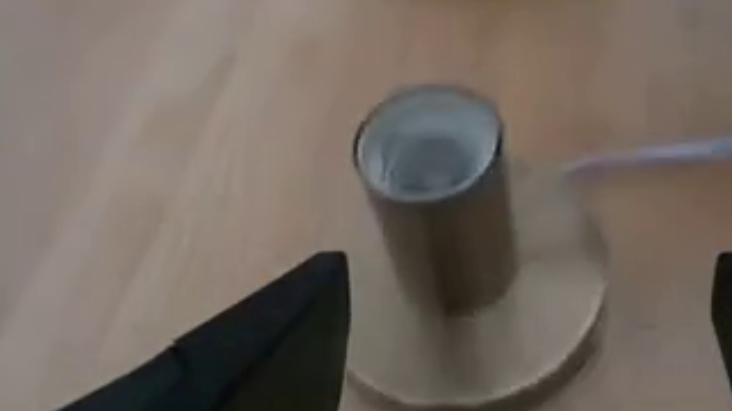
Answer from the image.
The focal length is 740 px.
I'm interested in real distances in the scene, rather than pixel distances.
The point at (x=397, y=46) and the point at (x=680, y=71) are 13 centimetres apart.
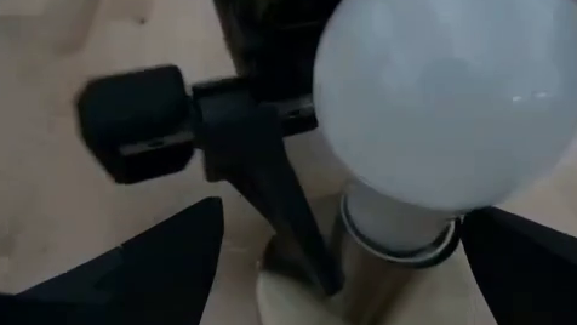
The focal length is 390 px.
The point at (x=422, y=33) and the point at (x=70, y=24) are 33 centimetres apart.
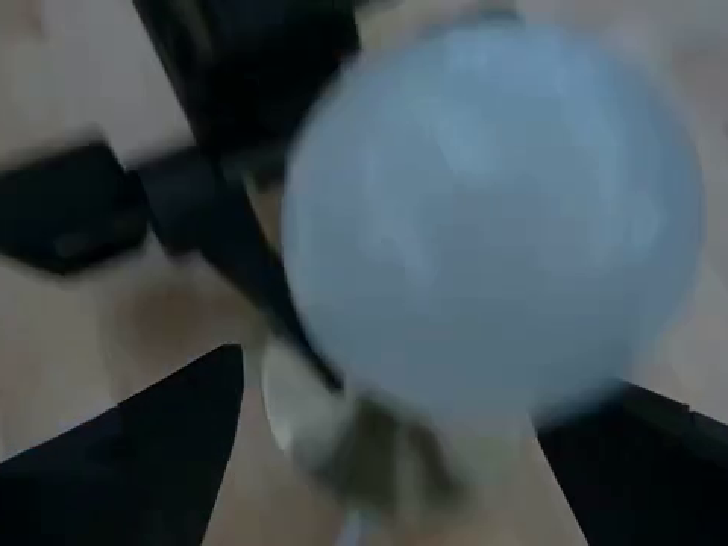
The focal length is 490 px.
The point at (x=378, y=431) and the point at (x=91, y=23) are 27 centimetres apart.
